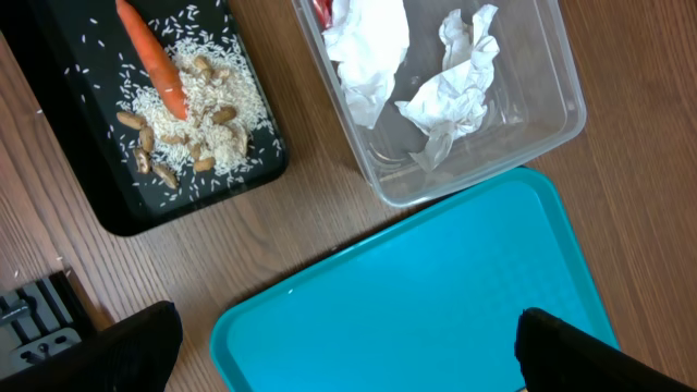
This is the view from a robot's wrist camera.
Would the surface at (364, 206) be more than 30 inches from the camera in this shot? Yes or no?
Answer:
No.
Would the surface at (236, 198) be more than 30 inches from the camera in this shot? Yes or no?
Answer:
No.
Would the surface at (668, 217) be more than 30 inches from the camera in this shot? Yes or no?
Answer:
No.
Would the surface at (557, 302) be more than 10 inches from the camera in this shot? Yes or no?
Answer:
Yes.
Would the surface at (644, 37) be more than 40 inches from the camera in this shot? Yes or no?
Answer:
No.
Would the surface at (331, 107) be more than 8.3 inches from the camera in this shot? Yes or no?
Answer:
Yes.
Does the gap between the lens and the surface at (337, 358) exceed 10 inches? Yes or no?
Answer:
Yes.
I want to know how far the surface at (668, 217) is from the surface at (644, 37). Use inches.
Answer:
8.3 inches.
